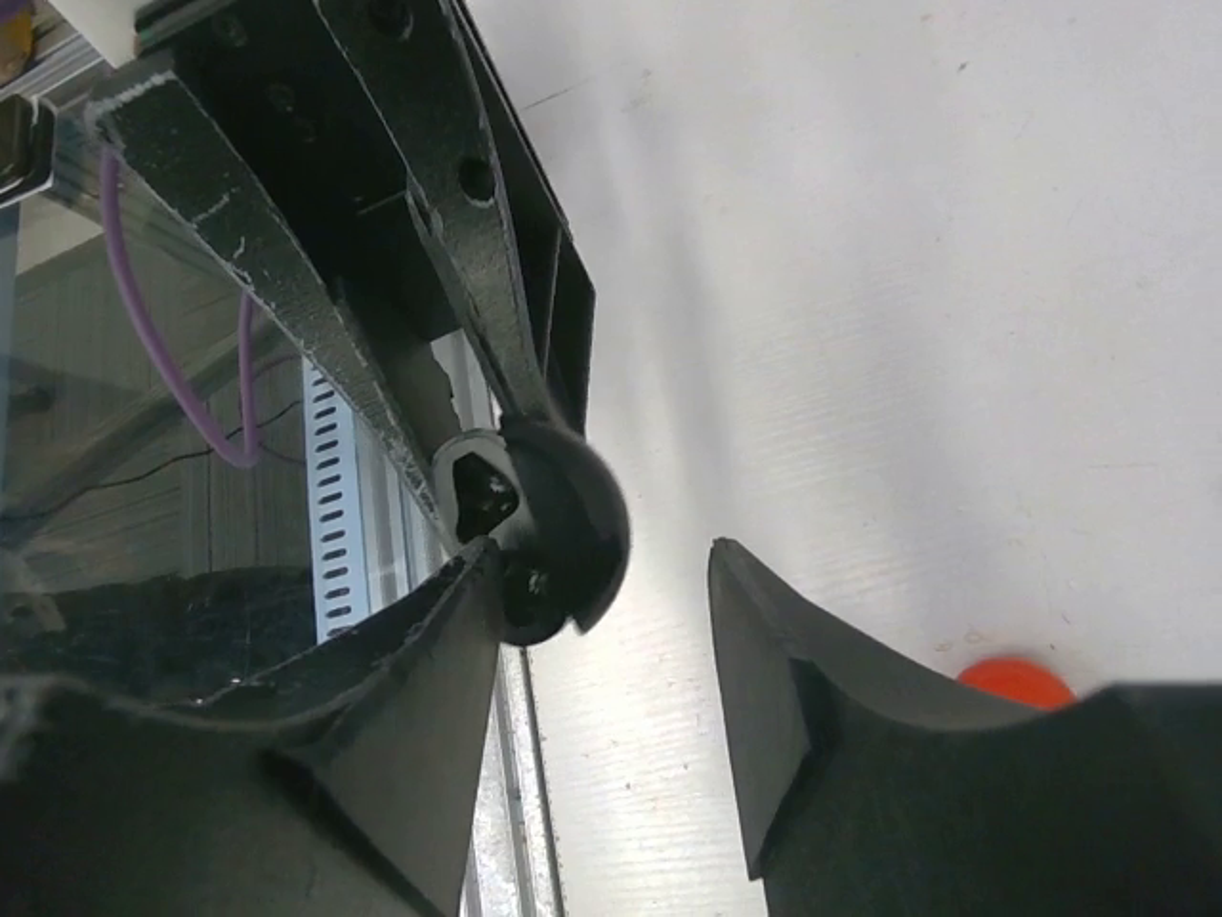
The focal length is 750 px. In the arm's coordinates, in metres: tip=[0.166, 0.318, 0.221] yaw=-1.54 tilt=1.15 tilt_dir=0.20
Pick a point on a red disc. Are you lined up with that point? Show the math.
Red disc: at (1016, 679)
Where the gripper would land, going straight down: (606, 551)
Gap right in the picture ≈ 0.095 m
Gap up in the picture ≈ -0.031 m
Picture right, in the arm's axes = (cos(yaw), sin(yaw)) = (cos(-1.54), sin(-1.54)) = (0.031, -1.000)
Picture up, in the arm's axes = (-sin(yaw), cos(yaw)) = (1.000, 0.031)
Move = gap right · picture right + gap up · picture up = 0.095 · (0.031, -1.000) + (-0.031) · (1.000, 0.031) = (-0.028, -0.096) m
Target = tip + move = (0.166, 0.318) + (-0.028, -0.096) = (0.138, 0.222) m
Length of the move = √((-0.028)² + (-0.096)²) = 0.100 m
Lined up (within 0.02 m)? 0.100 ≥ 0.02, so no
